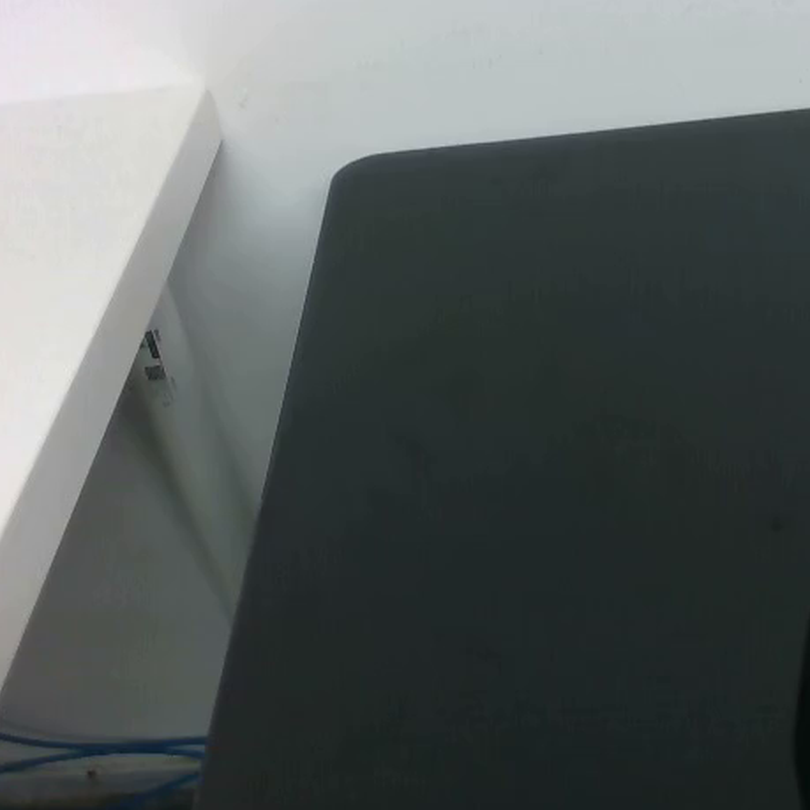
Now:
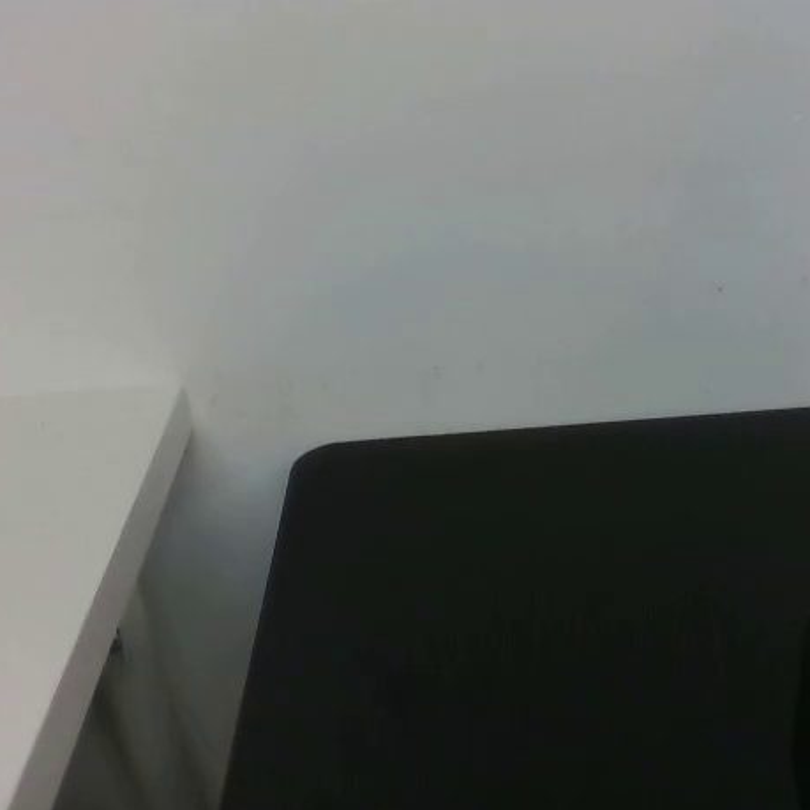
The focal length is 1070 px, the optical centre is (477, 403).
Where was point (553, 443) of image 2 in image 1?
[615, 154]
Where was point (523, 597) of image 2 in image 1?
[580, 303]
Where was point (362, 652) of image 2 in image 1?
[406, 356]
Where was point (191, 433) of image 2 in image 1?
[220, 143]
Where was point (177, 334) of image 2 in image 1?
[196, 20]
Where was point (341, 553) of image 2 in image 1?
[383, 263]
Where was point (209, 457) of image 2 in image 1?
[239, 171]
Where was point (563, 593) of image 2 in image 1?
[625, 299]
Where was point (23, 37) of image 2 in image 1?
out of view
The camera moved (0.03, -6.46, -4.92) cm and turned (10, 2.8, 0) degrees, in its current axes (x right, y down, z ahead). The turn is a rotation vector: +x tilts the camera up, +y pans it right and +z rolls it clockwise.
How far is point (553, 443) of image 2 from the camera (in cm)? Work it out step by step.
In image 1: (615, 154)
Lens distortion: small
Without the rotation = (615, 154) rotated by (-10, -2.8, 0) degrees = (559, 346)
Parallax in y = 346 - 443 = -97 px
Pixels from centre = 346 - 403 = -57 px
Depth = (focal length · move down - pixels from centre · move ahead) / parallax = (1070 · (-6.46) - (-57) · (-4.92)) / (-97) = (-6912.2 - 280.44) / (-97) = -7192.64 / (-97) = 74.2 cm
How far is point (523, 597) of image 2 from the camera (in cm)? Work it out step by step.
In image 1: (580, 303)
Lens distortion: small
Without the rotation = (580, 303) rotated by (-10, -2.8, 0) degrees = (527, 490)
Parallax in y = 490 - 597 = -107 px
Pixels from centre = 490 - 403 = 87 px
Depth = (focal length · move down - pixels from centre · move ahead) / parallax = (1070 · (-6.46) - 87 · (-4.92)) / (-107) = (-6912.2 - (-428.04)) / (-107) = -6484.16 / (-107) = 60.6 cm
